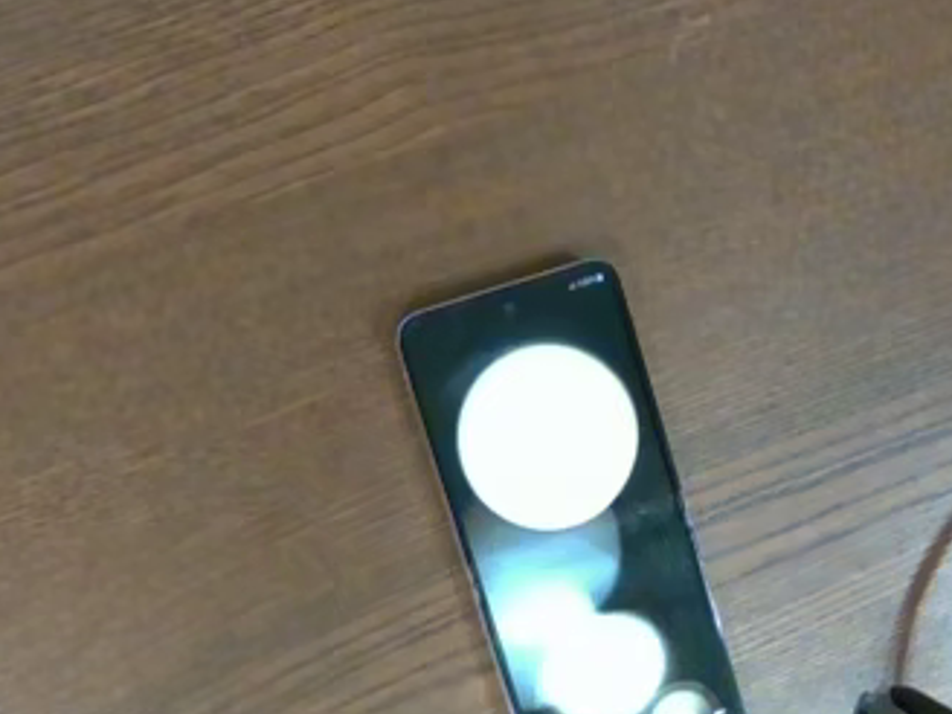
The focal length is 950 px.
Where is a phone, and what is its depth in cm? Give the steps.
Location: (520, 352)
Edges: (471, 575), (684, 510)
Apparent size = √((684 − 471)² + (575 − 510)²) = 223 px
Physical size ≈ 7.0 cm
Distance from the camera = focal length × physical size / apparent size = 950 × 7.0 / 223 = 29.8 cm
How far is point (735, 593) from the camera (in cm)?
30.3
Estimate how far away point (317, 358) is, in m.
0.283
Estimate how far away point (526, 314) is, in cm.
28.5
